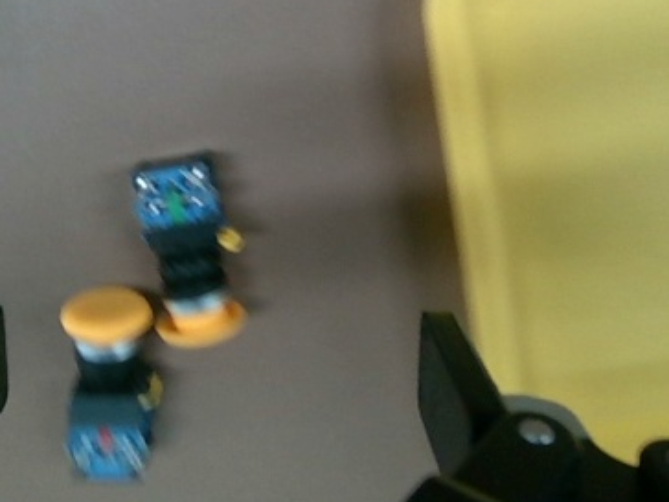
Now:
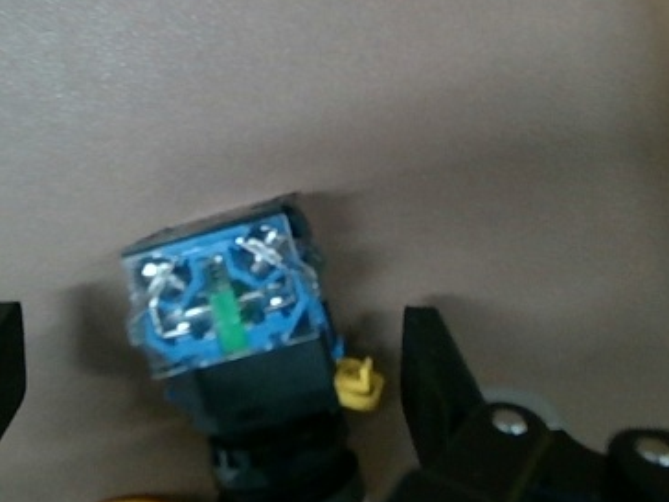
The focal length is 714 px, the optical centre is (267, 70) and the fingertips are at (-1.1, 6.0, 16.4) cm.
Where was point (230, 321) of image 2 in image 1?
[176, 208]
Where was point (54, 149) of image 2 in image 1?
[86, 112]
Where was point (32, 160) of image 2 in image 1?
[74, 117]
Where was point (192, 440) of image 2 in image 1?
[152, 258]
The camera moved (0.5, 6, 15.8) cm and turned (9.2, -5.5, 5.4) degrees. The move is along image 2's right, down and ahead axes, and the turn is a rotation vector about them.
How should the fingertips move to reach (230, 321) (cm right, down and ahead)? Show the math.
Match in image 1: (176, 208)
Lens distortion: small
Corrected for the turn = (176, 208) rotated by (-9.2, 5.5, -5.4) degrees = (262, 335)
Parallax in x = 262 − 230 = 32 px
Pixels from centre = 262 − 267 = -5 px
Depth = (focal length × move right − pixels from centre × move ahead) ÷ parallax = (714 × 0.5 − (-5) × 15.8) ÷ 32 = (357 − (-79)) ÷ 32 = 436 ÷ 32 = 13.6 cm
Right of the camera = (x − centre x) × depth ÷ focal length = (230 − 267) × 13.6 ÷ 714 = -0.7 cm
Down from the camera = (y − centre y) × depth ÷ focal length = (321 − 70) × 13.6 ÷ 714 = 4.8 cm
From the fingertips = (right, down, depth) − fingertips = (-0.7, 4.8, 13.6) − (-1.1, 6.0, 16.4) = (0.4, -1.2, -2.8) cm
Between the fingers? maybe
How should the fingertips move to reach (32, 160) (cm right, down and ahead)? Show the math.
Match in image 1: (74, 117)
Lens distortion: small
Corrected for the turn = (74, 117) rotated by (-9.2, 5.5, -5.4) degrees = (153, 247)
Parallax in x = 153 − 32 = 121 px
Pixels from centre = 153 − 267 = -114 px
Depth = (focal length × move right − pixels from centre × move ahead) ÷ parallax = (714 × 0.5 − (-114) × 15.8) ÷ 121 = (357 − (-1801.2)) ÷ 121 = 2158.2 ÷ 121 = 17.8 cm
Right of the camera = (x − centre x) × depth ÷ focal length = (32 − 267) × 17.8 ÷ 714 = -5.9 cm
Down from the camera = (y − centre y) × depth ÷ focal length = (160 − 70) × 17.8 ÷ 714 = 2.2 cm
From the fingertips = (right, down, depth) − fingertips = (-5.9, 2.2, 17.8) − (-1.1, 6.0, 16.4) = (-4.8, -3.8, 1.4) cm
Between the fingers? no
